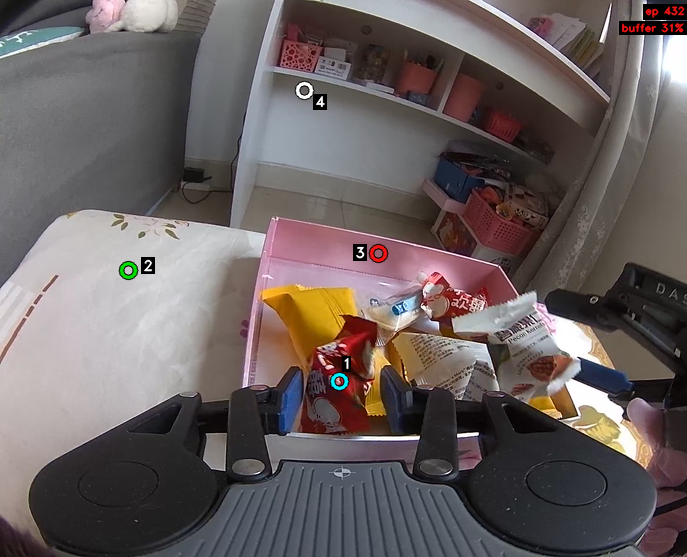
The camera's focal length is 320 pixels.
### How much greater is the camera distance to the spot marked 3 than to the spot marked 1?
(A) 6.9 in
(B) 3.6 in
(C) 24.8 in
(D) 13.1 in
A

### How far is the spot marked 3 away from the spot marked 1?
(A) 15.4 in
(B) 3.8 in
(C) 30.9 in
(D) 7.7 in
D

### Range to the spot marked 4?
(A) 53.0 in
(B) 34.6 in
B

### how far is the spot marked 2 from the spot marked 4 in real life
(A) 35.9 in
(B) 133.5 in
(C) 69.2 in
A

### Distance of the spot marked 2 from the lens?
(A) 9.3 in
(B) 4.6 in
A

